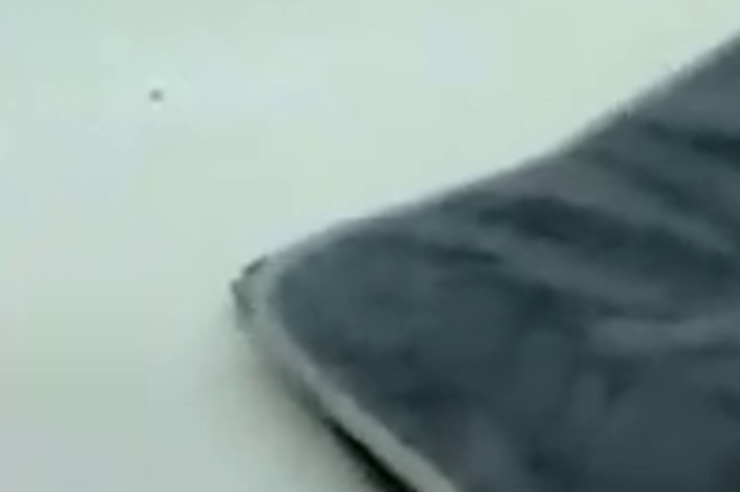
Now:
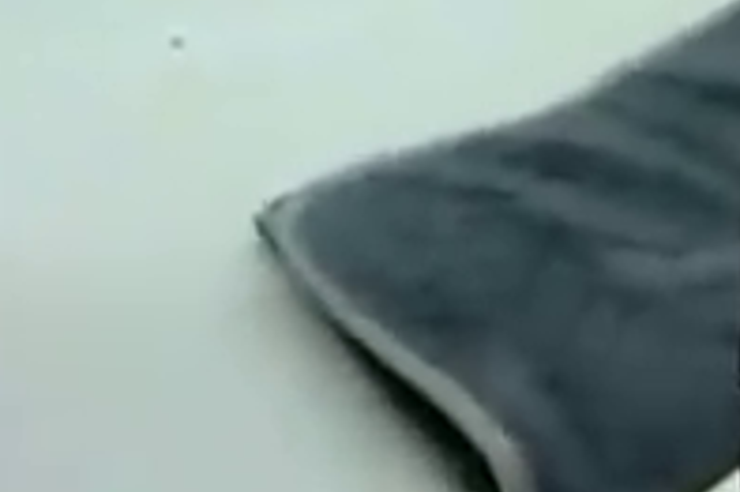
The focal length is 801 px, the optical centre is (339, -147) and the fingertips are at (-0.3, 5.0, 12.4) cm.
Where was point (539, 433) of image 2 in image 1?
out of view
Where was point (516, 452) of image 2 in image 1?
out of view
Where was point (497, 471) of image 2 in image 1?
out of view
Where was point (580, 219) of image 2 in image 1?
[566, 283]
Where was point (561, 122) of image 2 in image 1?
[546, 175]
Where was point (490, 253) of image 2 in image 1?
[470, 318]
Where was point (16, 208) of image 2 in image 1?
out of view
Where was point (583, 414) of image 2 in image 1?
out of view
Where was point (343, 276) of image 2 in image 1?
[319, 346]
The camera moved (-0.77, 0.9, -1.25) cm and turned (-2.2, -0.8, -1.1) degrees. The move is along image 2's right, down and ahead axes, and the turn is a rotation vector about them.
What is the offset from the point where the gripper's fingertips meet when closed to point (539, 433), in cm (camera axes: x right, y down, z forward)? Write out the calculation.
Same point in image 1: out of view, so can't triangulate
Depth ~ 16.4 cm
Right of the camera ~ 5.2 cm
Down from the camera ~ 15.2 cm
Offset = (right, down, depth) - fingertips = (5.2, 15.2, 16.4) - (-0.3, 5.0, 12.4) = (5.5, 10.2, 4.0) cm
Between the fingers? no
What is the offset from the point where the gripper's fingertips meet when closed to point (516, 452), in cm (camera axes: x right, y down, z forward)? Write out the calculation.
Same point in image 1: out of view, so can't triangulate
Depth ~ 15.8 cm
Right of the camera ~ 4.5 cm
Down from the camera ~ 15.3 cm
Offset = (right, down, depth) - fingertips = (4.5, 15.3, 15.8) - (-0.3, 5.0, 12.4) = (4.8, 10.3, 3.4) cm
Between the fingers? no
